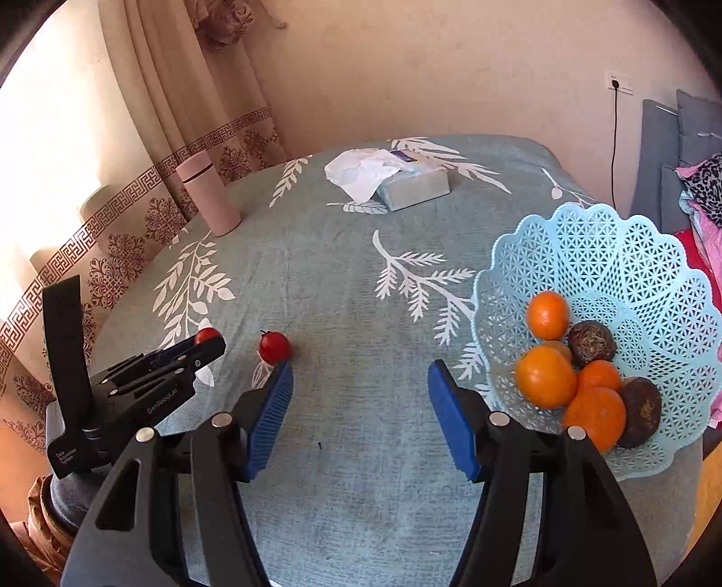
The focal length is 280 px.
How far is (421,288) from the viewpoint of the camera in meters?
0.256

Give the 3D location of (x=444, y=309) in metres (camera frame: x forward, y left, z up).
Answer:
(0.233, -0.075, -0.012)

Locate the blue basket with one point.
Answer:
[632,253]

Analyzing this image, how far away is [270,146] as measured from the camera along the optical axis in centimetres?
101.6

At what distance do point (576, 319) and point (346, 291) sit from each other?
21.9 cm

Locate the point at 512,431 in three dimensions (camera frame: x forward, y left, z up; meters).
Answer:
(0.067, -0.047, -0.040)

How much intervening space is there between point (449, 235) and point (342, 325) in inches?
6.17

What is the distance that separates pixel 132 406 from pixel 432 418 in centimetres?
19.1

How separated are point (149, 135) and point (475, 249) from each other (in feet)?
2.470

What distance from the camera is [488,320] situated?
17.0cm

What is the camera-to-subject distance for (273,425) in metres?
0.090

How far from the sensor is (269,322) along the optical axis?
280 millimetres

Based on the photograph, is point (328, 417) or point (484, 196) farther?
point (484, 196)

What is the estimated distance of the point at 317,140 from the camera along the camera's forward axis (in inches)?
41.01

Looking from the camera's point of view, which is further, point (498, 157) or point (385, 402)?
point (498, 157)

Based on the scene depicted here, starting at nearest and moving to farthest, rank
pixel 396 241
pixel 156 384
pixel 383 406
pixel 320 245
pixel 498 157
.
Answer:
pixel 156 384
pixel 383 406
pixel 396 241
pixel 320 245
pixel 498 157

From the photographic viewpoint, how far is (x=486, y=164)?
393mm

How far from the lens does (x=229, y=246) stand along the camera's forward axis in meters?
0.419
